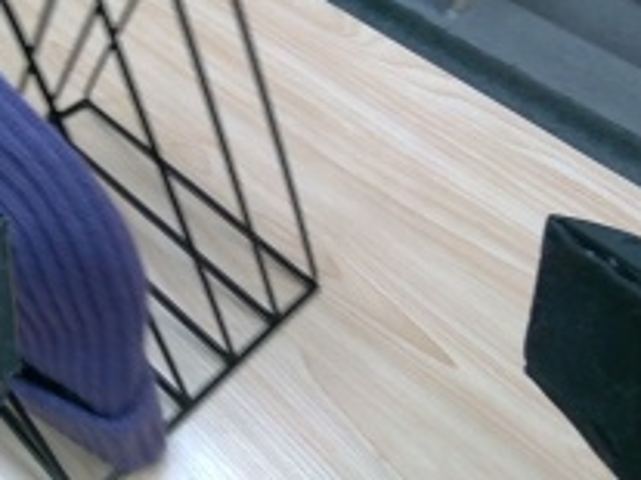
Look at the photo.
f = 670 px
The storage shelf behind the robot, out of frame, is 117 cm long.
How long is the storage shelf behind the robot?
117 cm
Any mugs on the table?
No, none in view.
camera to pixel [497, 277] distance pls
39 cm
Pixel [568, 370] — depth?
9 cm
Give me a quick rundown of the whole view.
A purple ribbed knit item is at the left edge, next to a black wire rack standing on a light wood-grain surface. Dark gripper parts show at the left and right edges. A grey area with a dark border is visible at the top right.
Tell me how far into the scene the rack at [181, 128] sits, measured from the camera.
40 cm
Which is the closer of the two, pixel [199, 379] or pixel [323, 227]?
Pixel [199, 379]
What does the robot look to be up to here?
Moving a knitted item at a wire rack
